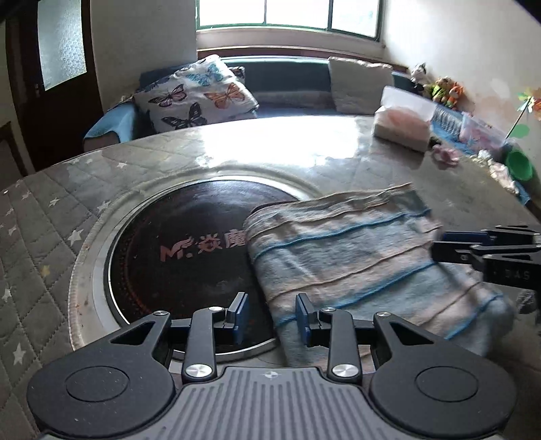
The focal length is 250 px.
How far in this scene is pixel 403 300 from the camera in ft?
0.572

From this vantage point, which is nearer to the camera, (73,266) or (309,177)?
(73,266)

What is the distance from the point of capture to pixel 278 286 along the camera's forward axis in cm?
18.5

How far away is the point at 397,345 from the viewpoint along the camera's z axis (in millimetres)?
67

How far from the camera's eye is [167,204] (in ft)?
0.961

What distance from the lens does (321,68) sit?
1566mm

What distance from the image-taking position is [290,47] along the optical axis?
1.800m

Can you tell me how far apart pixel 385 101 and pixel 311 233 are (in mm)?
412

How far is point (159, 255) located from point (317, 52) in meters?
2.446

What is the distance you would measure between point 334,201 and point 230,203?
0.122 meters

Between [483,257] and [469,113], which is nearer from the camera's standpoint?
[483,257]

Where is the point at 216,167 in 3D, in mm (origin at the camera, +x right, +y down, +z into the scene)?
(-82, -102, 352)

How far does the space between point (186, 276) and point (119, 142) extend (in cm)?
108.0

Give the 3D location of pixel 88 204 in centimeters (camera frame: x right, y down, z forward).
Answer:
(-26.4, -4.7, 28.9)

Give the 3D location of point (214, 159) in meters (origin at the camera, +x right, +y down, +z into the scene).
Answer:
(-0.090, -0.121, 0.369)

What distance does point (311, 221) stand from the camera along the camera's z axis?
0.231 m

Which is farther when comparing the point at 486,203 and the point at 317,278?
the point at 486,203

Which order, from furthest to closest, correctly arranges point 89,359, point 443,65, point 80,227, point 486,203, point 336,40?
point 336,40 → point 443,65 → point 486,203 → point 80,227 → point 89,359

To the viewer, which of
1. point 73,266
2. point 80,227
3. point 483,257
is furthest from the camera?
point 80,227

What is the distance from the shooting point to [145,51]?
124.3 cm

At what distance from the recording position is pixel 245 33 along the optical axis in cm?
176.9

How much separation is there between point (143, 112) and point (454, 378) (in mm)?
1605

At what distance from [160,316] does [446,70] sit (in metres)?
2.645
